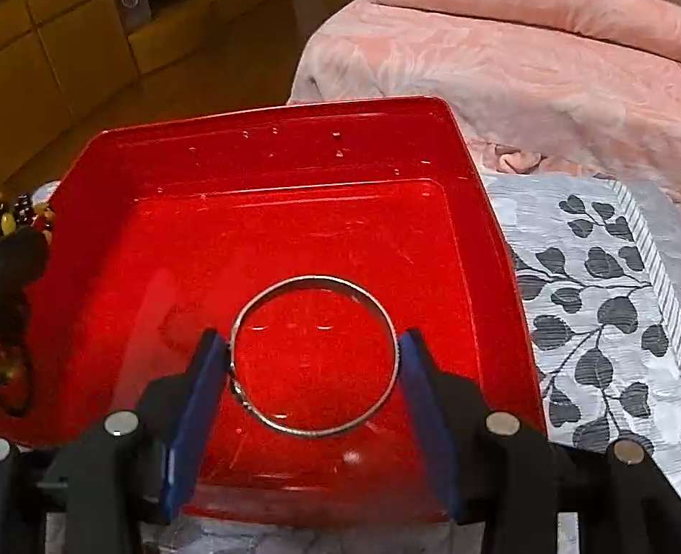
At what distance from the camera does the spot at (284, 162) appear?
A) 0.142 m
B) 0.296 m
B)
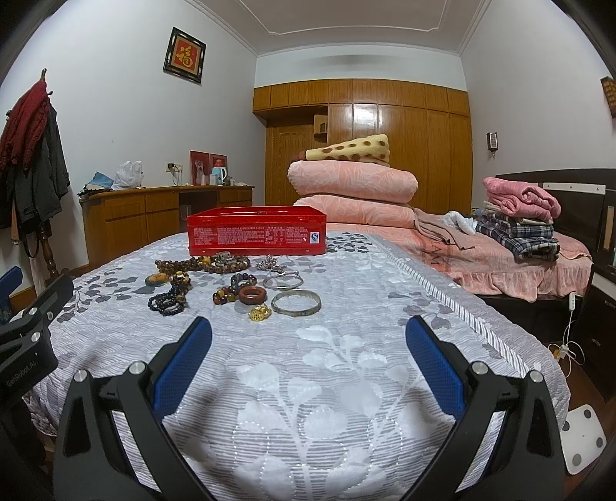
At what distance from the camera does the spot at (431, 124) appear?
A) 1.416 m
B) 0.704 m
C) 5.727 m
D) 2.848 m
D)
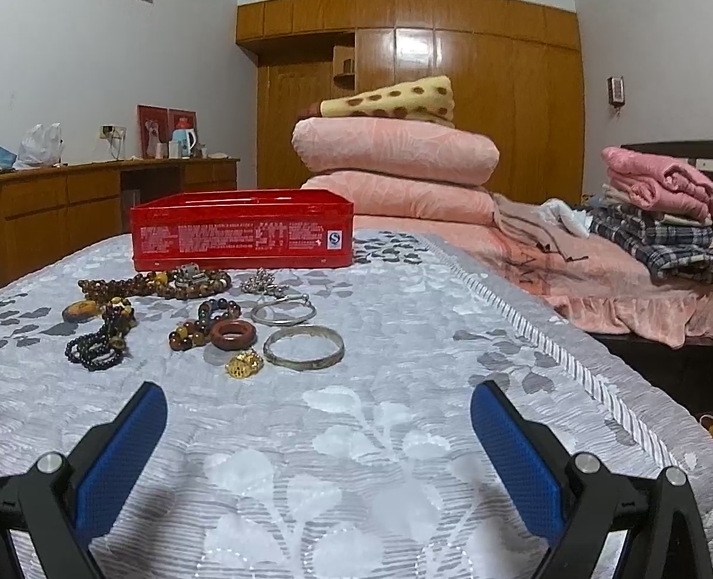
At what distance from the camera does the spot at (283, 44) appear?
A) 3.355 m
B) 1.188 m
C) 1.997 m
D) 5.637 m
A)
